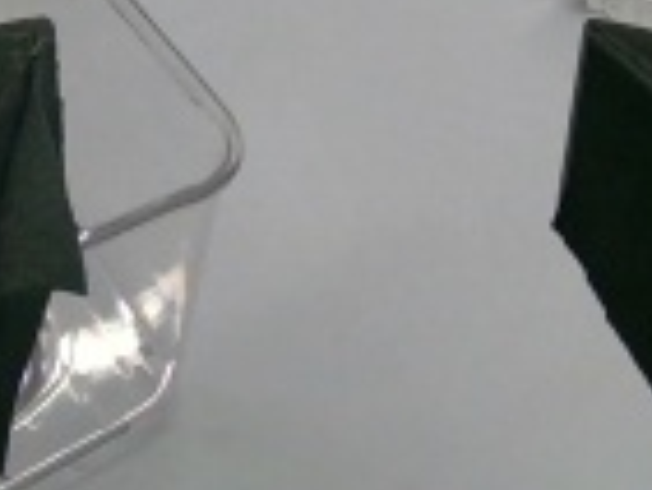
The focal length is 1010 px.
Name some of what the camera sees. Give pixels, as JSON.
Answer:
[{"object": "clear tray", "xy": [191, 104]}]

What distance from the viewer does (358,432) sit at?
0.675 ft

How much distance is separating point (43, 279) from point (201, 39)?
0.584 ft

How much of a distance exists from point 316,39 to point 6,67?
179 millimetres

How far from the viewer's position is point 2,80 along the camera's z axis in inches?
3.74

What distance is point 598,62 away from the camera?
0.342 feet

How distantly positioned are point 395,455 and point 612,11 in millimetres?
166

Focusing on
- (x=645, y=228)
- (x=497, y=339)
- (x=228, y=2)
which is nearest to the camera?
(x=645, y=228)

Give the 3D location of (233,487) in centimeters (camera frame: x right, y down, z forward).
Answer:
(-1.8, 4.5, 19.3)

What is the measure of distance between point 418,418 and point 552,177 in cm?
8.1

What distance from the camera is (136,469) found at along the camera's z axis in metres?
0.190

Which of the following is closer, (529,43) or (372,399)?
(372,399)

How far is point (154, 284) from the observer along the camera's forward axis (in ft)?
0.511

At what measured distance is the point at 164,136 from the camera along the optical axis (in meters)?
0.159

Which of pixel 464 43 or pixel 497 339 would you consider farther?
pixel 464 43

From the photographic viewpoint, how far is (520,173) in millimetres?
258

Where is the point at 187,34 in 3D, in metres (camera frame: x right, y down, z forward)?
(-0.037, -0.056, 0.260)

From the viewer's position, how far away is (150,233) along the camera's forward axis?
13.3 cm
